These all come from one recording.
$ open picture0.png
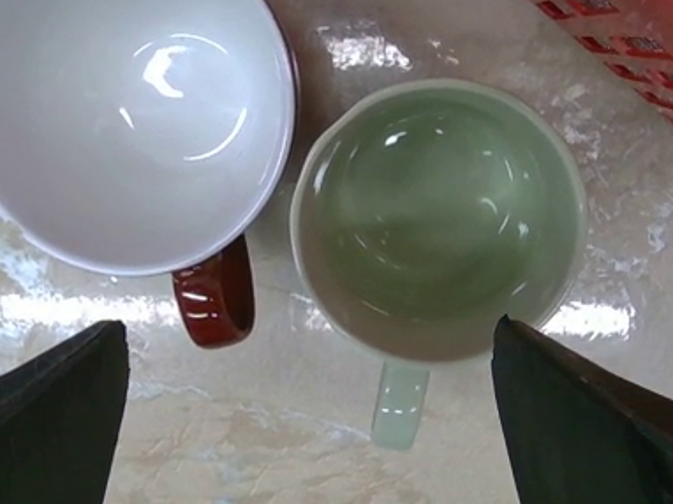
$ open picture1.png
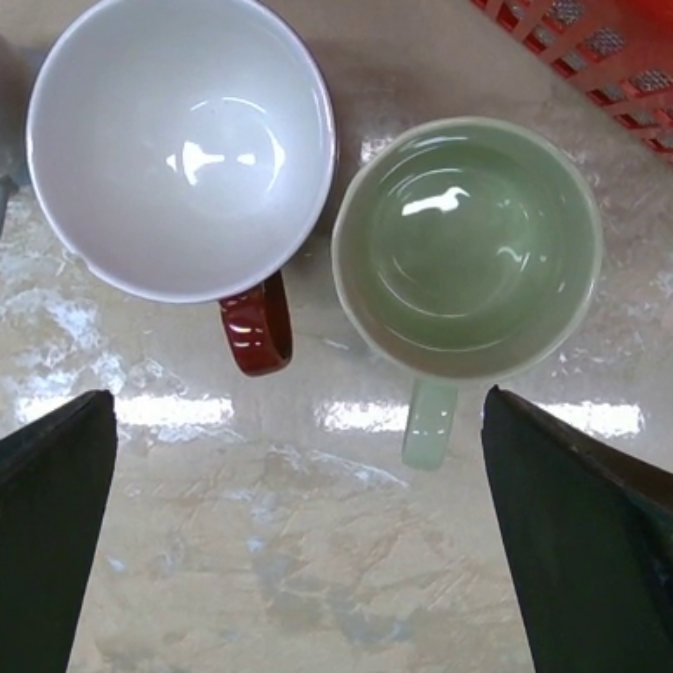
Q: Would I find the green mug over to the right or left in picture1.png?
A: right
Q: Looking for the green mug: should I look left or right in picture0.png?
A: right
